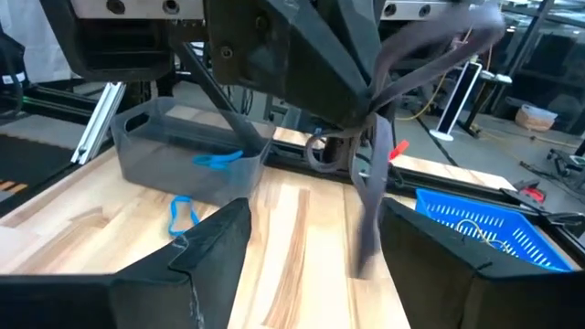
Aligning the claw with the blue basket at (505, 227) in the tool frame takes 11.5 inches right and 7.0 inches down.
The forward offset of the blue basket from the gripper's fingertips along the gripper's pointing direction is 10.4 inches.
